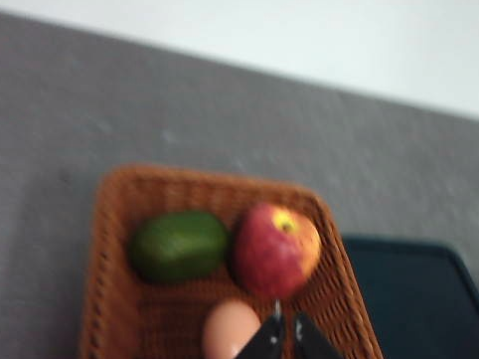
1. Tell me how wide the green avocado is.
5.1 cm
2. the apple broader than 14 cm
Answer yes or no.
no
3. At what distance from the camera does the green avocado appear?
33.4 cm
